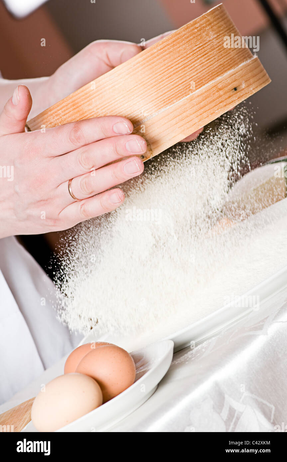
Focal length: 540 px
foreground pick, the brown egg at (65, 401) vs the surface at (213, 183):
The brown egg at (65, 401)
range the brown egg at (65, 401) to the surface at (6, 208):
9 inches
the surface at (69, 203) range from camera:
20 inches
the surface at (6, 208) camera range:
21 inches
the surface at (10, 212) distance to camera:
21 inches
distance from the surface at (10, 212) to the surface at (69, 203):
3 inches
